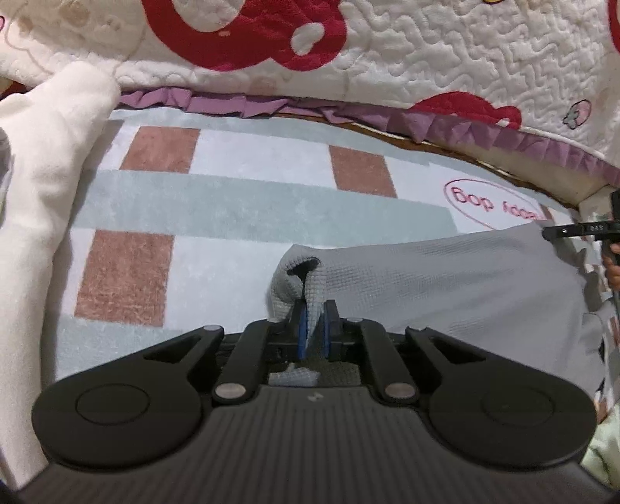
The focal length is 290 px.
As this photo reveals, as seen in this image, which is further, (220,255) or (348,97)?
(348,97)

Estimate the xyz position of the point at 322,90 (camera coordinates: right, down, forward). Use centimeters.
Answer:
(0.9, -16.9, 29.8)

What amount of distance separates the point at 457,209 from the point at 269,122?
9.48 inches

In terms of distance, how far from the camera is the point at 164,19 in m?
0.200

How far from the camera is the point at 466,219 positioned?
12.24 inches

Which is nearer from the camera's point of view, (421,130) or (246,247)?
(246,247)

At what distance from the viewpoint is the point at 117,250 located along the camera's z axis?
17.5 cm

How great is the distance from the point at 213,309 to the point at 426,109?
33.4 centimetres

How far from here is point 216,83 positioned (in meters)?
0.276

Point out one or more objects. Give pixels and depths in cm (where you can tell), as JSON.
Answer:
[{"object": "patchwork rug", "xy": [252, 209], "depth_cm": 23.0}, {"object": "grey waffle-knit garment", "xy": [446, 279]}]

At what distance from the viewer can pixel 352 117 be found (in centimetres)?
33.6

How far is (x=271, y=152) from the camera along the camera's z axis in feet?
0.890

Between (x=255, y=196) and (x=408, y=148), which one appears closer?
(x=255, y=196)

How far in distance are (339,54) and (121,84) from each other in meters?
0.251

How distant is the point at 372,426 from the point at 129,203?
0.228 m

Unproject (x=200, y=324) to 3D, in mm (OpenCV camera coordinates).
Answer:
(-73, 55, 170)

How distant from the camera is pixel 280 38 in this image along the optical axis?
23.9 cm

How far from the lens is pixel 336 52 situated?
0.846 feet
